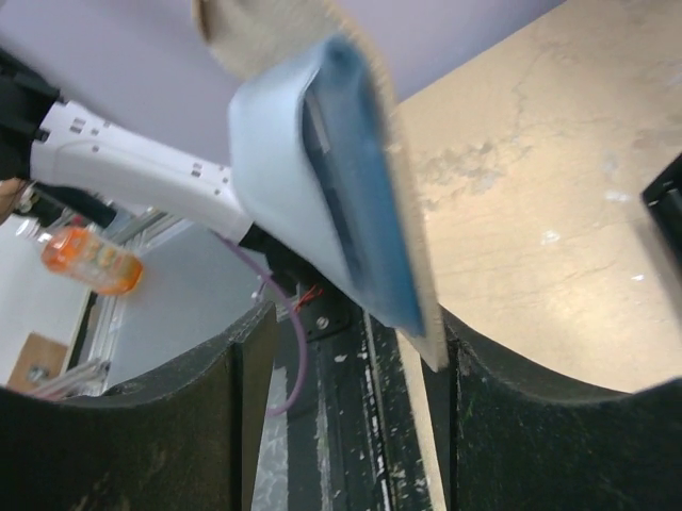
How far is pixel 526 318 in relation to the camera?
15.12 inches

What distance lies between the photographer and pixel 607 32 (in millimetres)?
493

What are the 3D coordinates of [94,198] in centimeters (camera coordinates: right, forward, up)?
(-74.1, 121.0, 18.3)

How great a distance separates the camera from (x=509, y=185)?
1.526 feet

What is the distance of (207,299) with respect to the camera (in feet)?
2.202

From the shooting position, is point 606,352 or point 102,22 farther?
point 102,22

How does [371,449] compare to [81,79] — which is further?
[81,79]

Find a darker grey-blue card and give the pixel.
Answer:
(357, 213)

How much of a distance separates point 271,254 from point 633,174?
0.376 m

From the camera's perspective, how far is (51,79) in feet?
1.994

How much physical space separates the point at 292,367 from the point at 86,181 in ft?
0.964

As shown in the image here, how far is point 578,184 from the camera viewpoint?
0.420 m

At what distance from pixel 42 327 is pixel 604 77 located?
9.543 ft

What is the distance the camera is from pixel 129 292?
0.831 meters

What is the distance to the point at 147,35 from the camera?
57.5cm

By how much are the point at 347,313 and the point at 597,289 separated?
0.845 ft

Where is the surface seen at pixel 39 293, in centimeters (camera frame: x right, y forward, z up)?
(-184.4, 247.3, -19.3)

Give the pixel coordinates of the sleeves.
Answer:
[341, 181]
